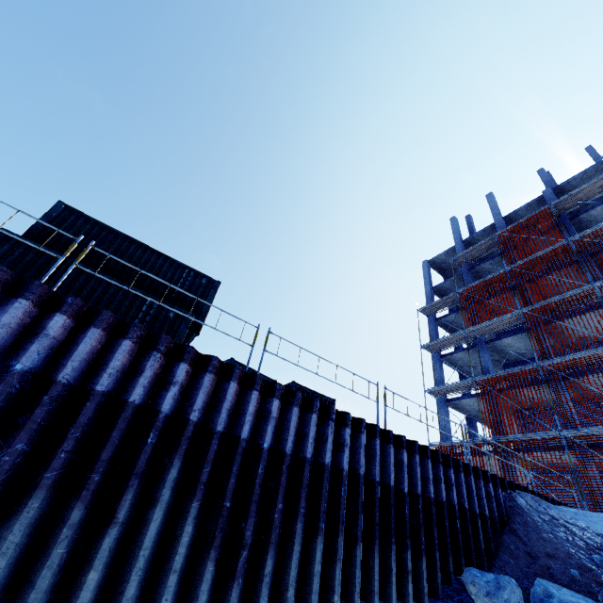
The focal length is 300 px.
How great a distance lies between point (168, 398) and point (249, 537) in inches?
103

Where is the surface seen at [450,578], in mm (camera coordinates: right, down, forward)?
(3446, 6403, 6957)

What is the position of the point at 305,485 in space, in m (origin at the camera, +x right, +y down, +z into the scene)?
(0.08, 3.57, 5.84)

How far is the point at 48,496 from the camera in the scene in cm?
384

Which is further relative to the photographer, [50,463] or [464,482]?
[464,482]

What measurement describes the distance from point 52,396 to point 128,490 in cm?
170

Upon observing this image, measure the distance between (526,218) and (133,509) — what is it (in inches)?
1162

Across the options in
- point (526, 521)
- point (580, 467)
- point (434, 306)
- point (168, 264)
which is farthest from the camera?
point (434, 306)

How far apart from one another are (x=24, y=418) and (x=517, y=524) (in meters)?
12.0

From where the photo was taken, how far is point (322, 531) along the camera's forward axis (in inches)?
223

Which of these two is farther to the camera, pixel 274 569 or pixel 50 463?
pixel 274 569

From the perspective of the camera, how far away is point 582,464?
15875mm

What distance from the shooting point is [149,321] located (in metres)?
9.01

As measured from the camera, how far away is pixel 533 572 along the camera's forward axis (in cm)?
746

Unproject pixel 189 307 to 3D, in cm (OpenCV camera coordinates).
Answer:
(-422, 23, 1141)

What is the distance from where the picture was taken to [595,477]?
15.6 metres

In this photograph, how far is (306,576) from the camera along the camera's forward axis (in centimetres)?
525

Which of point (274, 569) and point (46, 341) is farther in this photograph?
point (274, 569)

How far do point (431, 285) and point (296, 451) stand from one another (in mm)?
29688

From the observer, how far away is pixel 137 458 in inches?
177

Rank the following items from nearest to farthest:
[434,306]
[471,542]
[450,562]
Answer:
[450,562]
[471,542]
[434,306]

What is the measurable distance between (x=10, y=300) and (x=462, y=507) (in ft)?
36.3

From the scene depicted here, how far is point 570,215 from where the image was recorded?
88.4 ft
